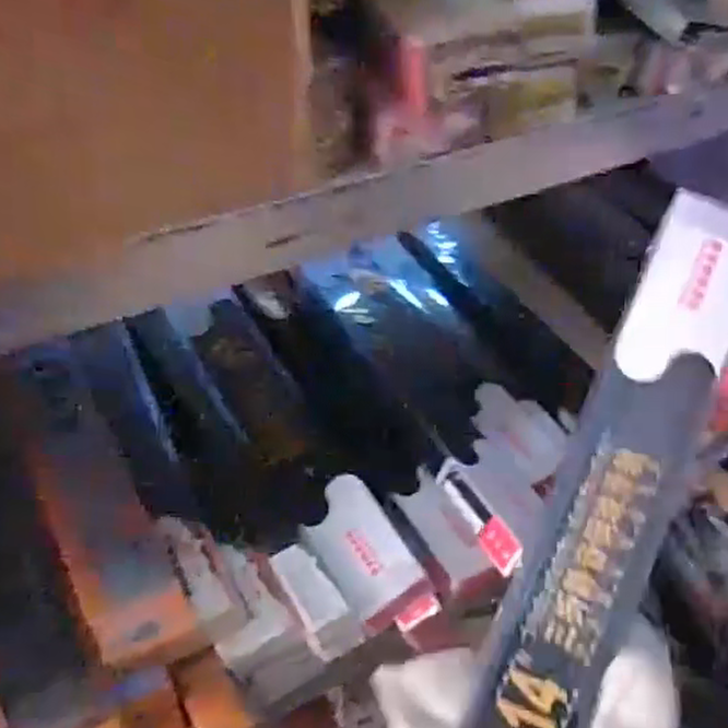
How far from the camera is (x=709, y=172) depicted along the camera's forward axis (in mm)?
751

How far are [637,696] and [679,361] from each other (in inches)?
5.46

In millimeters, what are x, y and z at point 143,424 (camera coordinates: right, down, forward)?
(-129, 39, 508)

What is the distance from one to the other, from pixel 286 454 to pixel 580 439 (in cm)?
24.0

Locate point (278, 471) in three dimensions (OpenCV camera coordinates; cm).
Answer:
(-5.2, 6.9, 51.2)

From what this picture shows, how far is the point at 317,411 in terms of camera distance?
0.550 m

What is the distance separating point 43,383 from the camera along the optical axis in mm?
481

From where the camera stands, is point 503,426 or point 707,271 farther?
point 503,426

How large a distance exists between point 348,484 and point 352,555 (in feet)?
0.173

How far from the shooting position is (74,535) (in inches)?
17.30

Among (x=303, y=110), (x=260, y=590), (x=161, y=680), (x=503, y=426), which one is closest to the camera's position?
(x=303, y=110)

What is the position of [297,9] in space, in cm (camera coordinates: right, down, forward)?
(-1.8, -10.7, 26.3)

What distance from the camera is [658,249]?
13.56 inches

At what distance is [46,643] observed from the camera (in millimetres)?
403

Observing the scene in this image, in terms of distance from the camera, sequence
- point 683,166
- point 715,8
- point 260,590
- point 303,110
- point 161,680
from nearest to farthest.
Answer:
point 303,110 < point 715,8 < point 161,680 < point 260,590 < point 683,166

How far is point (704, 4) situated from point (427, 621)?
0.343 metres

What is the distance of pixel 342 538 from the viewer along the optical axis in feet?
1.578

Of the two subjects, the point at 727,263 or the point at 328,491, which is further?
the point at 328,491

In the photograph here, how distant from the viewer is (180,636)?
0.422 m

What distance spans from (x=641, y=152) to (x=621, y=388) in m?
0.110

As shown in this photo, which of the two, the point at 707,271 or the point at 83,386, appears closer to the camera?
the point at 707,271

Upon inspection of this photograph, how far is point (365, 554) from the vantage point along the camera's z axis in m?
0.470

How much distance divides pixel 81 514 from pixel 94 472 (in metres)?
0.028
